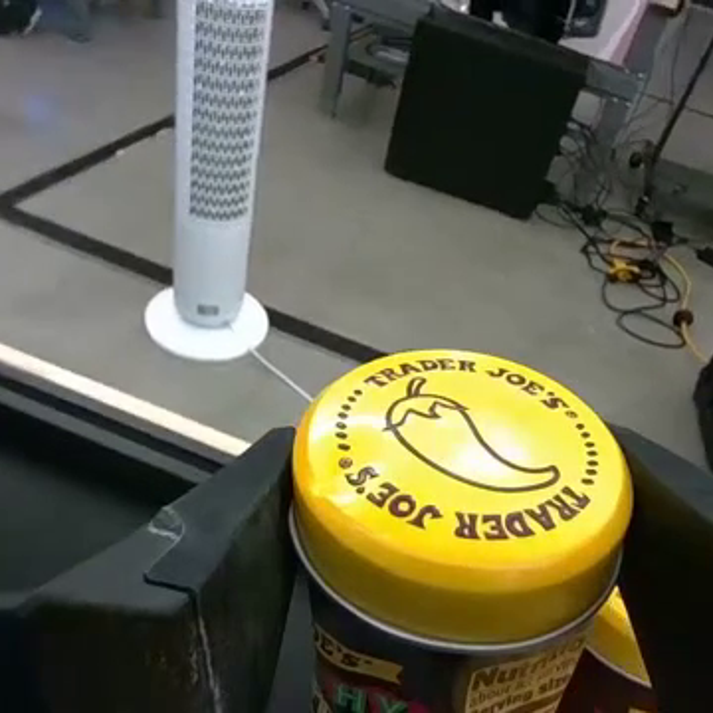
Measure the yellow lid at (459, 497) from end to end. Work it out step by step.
Actual size ≈ 4.3 cm
Endpoints: (296, 497), (630, 497)
Apparent size = 630 − 296 = 334 px
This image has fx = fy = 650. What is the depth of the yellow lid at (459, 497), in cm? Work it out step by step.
Distance from the camera = focal length × actual size / apparent size = 650 × 4.3 / 334 = 8.4 cm
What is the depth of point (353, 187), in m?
2.401
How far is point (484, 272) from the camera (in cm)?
214.4
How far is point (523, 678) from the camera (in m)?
0.084
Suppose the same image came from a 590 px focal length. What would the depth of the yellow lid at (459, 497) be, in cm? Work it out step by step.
Distance from the camera = focal length × actual size / apparent size = 590 × 4.3 / 334 = 7.6 cm
